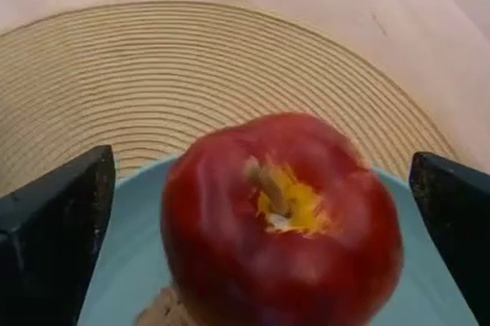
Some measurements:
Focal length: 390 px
In terms of the image's left and right, which way does the pale green plate at pixel (121, 267) go to reach the red apple at pixel (281, 216)?
right
is the red apple at pixel (281, 216) down or up from the pale green plate at pixel (121, 267) in the photo? one word answer
up
which direction in depth does the red apple at pixel (281, 216) travel to get to the pale green plate at pixel (121, 267): farther from the camera or closer to it?
farther
